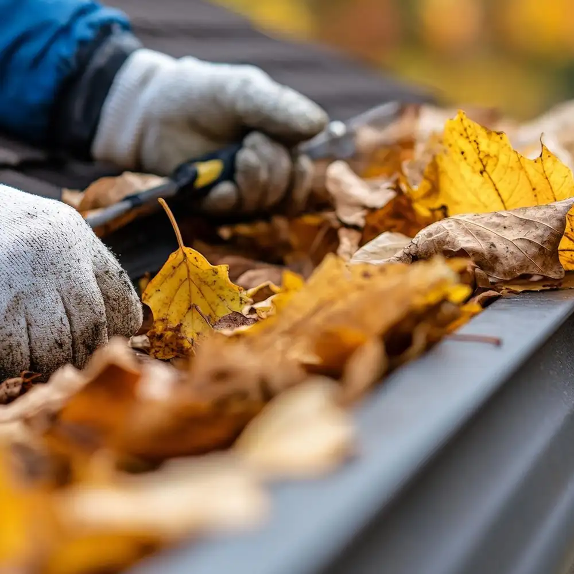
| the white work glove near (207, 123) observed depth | 26.1 inches |
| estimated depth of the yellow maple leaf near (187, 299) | 19.8 inches |
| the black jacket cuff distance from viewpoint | 27.1 inches |
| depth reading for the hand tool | 25.2 inches |
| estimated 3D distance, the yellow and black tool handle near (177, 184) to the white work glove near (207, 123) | 2.7 inches |
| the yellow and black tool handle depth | 24.1 inches |
